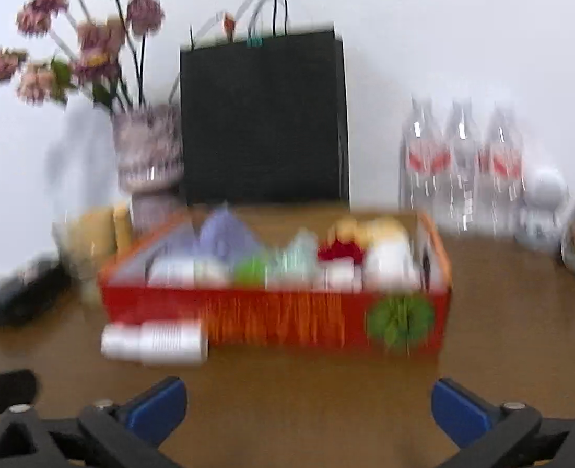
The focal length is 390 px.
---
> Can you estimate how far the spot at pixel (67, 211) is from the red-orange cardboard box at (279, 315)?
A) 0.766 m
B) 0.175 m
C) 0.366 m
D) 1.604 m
A)
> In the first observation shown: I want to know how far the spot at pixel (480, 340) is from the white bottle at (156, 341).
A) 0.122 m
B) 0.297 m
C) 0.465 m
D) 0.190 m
B)
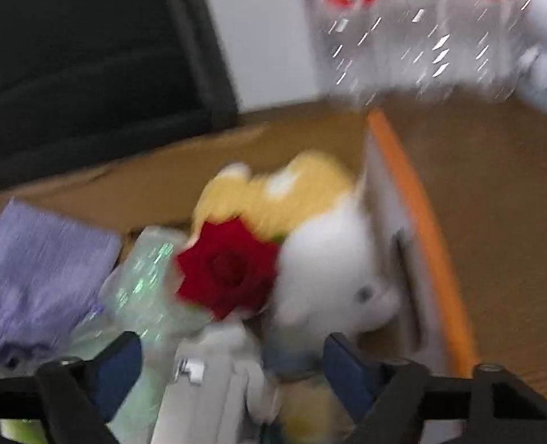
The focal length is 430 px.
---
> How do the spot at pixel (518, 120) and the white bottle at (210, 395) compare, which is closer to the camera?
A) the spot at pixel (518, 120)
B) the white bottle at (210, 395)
B)
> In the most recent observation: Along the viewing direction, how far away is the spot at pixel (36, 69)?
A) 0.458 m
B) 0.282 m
B)
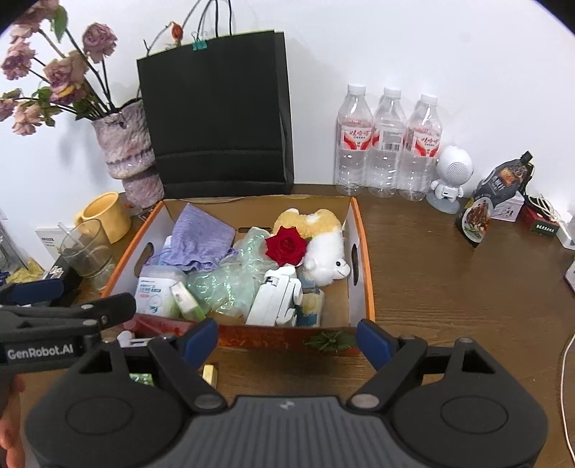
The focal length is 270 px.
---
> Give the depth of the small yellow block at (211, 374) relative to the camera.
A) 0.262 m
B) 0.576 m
A)
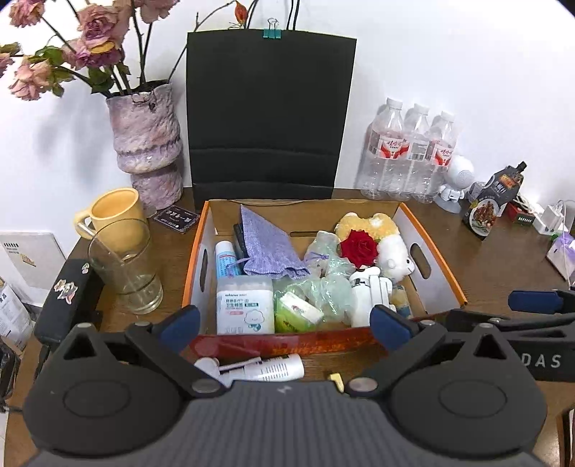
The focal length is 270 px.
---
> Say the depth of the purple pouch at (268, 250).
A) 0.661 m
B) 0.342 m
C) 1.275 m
B)
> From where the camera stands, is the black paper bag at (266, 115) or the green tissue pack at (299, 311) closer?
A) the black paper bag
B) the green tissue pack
B)
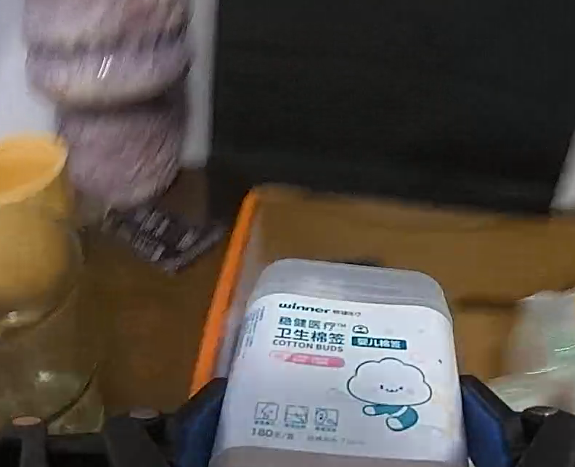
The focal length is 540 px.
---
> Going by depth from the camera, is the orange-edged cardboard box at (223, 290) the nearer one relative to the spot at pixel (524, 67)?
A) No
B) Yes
B)
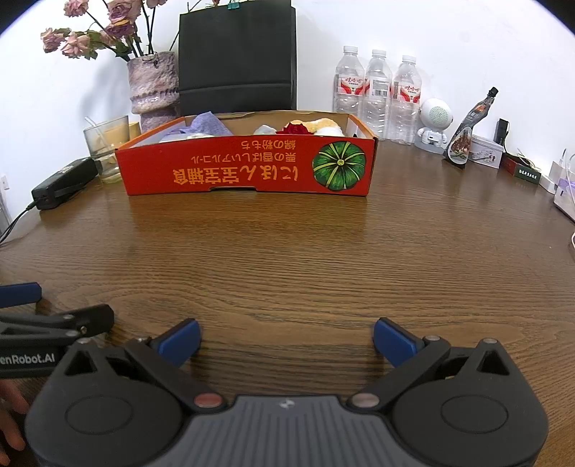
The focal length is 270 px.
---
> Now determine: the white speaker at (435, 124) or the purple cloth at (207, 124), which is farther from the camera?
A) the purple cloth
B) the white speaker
B)
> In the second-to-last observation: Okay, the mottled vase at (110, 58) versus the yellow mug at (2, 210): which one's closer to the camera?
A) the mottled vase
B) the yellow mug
B)
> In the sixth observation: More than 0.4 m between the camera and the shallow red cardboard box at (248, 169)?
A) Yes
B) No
B)
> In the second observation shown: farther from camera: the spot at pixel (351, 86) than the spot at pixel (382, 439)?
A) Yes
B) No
A)
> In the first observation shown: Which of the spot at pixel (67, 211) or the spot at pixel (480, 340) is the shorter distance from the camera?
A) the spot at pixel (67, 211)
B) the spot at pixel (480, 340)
B)
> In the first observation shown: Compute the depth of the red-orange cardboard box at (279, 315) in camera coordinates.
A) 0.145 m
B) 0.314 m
B)
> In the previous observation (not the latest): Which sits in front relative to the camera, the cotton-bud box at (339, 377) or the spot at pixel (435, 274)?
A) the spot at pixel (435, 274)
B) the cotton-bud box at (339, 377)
B)
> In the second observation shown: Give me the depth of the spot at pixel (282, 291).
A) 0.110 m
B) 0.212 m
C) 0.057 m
B)
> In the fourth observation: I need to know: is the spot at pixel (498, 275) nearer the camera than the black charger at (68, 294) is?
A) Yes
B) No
B)
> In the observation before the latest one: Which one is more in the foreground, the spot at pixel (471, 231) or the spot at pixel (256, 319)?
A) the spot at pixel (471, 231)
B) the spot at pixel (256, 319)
B)
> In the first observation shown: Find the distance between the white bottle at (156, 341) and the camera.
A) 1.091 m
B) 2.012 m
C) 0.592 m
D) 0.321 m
D)
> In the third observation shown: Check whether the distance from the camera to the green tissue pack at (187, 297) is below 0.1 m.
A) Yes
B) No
B)
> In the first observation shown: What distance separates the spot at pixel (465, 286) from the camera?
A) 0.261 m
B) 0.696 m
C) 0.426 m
C)
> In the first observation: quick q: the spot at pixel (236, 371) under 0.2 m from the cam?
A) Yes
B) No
B)
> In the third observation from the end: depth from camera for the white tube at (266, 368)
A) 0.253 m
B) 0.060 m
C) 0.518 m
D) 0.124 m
A)
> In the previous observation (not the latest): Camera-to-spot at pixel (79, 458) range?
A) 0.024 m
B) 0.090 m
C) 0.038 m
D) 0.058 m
B)
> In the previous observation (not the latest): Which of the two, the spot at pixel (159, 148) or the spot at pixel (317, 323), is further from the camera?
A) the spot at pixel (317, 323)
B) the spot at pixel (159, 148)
B)
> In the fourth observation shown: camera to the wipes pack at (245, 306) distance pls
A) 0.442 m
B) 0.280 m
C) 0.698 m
B)
